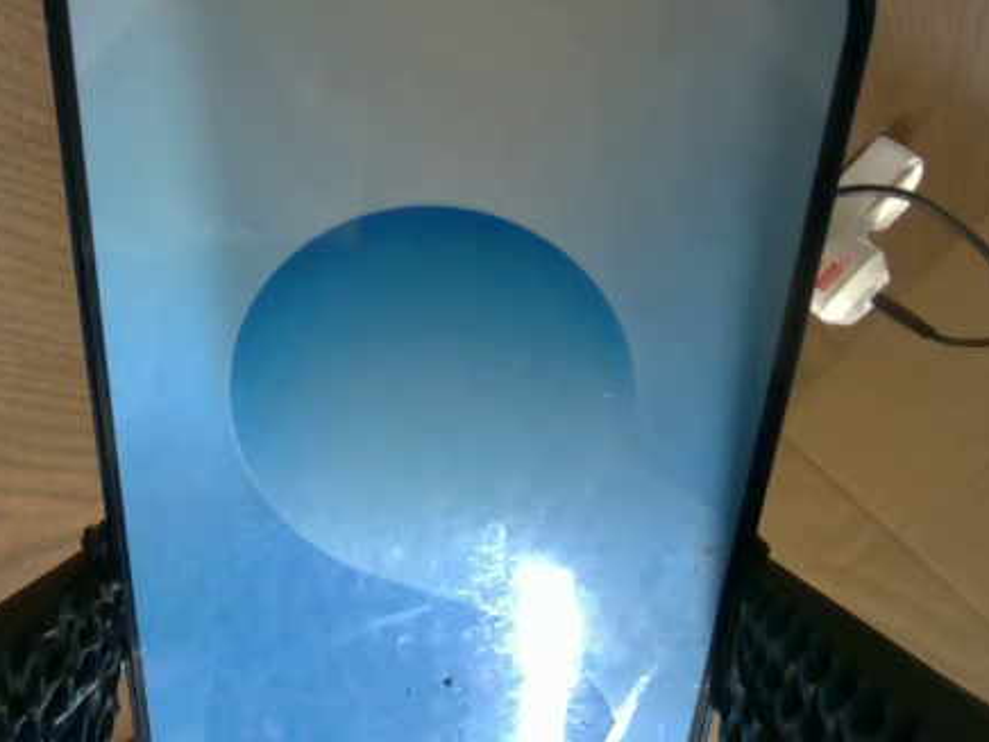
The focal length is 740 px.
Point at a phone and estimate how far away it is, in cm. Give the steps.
Position in the image: (454, 150)
Edges: (87, 333), (799, 333)
Size in the image = 799 − 87 = 712 px
Physical size ≈ 7.6 cm
Depth = focal length × physical size ÷ size in the image = 740 × 7.6 ÷ 712 = 7.9 cm
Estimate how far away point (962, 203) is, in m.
0.677
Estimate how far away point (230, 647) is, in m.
0.093
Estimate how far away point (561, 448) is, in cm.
8.3
